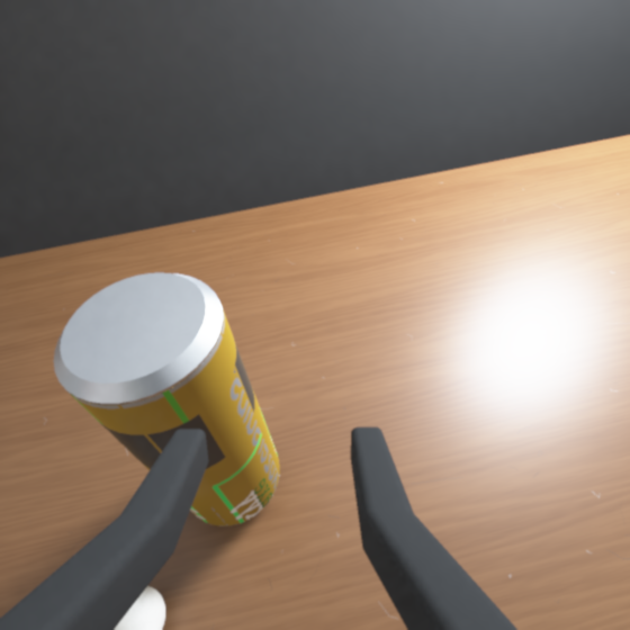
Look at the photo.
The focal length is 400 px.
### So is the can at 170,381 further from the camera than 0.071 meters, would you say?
Yes.

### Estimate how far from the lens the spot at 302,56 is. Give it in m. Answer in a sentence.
Judging by eye, the spot at 302,56 is 0.480 meters from the camera.

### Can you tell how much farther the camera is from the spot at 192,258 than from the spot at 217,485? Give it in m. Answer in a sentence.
The spot at 192,258 is farther from the camera than the spot at 217,485 by 0.192 meters.

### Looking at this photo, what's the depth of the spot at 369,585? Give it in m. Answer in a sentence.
The spot at 369,585 appears at a camera distance of 0.188 meters.

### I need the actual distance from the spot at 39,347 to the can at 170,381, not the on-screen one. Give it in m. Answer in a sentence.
The can at 170,381 lies at a distance from the spot at 39,347 of about 0.251 meters.

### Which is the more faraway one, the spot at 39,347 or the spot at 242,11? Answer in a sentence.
Between the spot at 39,347 and the spot at 242,11, the object deeper in the scene is the spot at 242,11.

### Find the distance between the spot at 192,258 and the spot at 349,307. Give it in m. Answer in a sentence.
The spot at 349,307 lies at a distance from the spot at 192,258 of about 0.152 meters.

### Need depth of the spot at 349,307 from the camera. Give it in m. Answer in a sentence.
The spot at 349,307 sits 0.304 meters from the camera.

